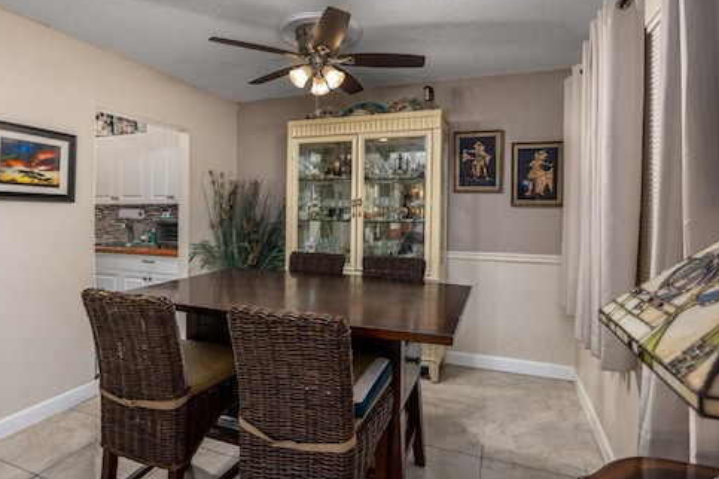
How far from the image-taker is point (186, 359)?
1721 millimetres

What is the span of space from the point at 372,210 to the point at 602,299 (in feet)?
6.36

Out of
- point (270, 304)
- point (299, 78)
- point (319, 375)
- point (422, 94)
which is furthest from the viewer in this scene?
point (422, 94)

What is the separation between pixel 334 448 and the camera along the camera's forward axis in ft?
4.16

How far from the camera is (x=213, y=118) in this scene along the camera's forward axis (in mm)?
3751

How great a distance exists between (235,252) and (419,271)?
1.90 metres

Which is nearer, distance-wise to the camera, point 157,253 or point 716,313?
point 716,313

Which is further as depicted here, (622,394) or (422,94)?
(422,94)

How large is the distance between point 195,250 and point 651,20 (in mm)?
3471

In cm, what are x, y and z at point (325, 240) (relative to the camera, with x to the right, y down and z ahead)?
(-32, 0, 367)

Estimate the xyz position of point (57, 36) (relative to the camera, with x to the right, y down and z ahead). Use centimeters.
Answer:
(-189, -127, 237)

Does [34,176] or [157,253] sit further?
[157,253]

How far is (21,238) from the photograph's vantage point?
90.4 inches

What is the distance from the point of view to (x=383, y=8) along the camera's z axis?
7.03 ft

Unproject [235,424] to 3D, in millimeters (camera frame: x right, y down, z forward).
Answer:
(-552, 817, 1832)

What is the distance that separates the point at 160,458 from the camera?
1.47m

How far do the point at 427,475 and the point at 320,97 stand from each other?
10.1 ft

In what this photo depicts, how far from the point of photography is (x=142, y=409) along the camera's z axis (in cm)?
146

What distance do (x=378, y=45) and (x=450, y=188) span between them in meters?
1.36

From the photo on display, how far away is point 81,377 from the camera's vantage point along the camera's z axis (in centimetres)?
274

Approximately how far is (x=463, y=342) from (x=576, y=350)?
830 millimetres

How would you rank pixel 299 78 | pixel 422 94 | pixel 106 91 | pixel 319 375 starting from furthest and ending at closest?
pixel 422 94 → pixel 106 91 → pixel 299 78 → pixel 319 375

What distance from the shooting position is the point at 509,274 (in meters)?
3.40
